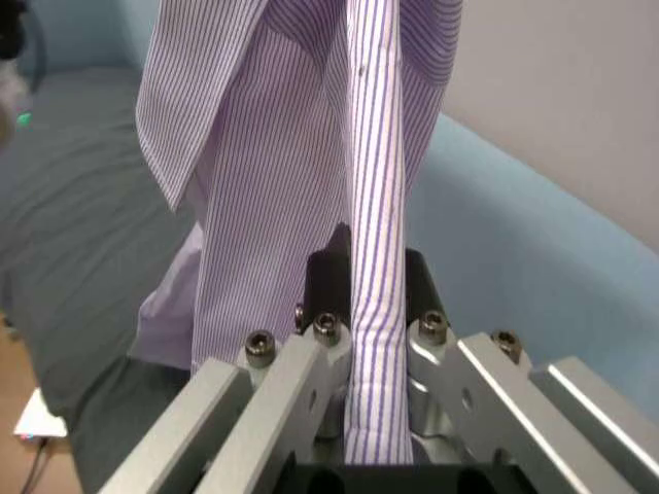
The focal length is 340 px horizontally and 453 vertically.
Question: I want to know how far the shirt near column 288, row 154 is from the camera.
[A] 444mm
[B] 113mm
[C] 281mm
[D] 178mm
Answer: D

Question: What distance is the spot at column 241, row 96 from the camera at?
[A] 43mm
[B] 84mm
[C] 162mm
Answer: C

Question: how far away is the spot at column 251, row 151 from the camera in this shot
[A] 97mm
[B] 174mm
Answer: B

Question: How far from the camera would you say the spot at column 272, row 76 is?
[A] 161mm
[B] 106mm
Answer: A

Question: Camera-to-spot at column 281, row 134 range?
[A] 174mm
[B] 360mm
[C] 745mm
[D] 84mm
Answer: A

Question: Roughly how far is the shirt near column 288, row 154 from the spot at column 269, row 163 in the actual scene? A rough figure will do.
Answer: 11mm

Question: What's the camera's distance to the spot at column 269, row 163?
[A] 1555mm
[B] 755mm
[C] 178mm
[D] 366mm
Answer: C

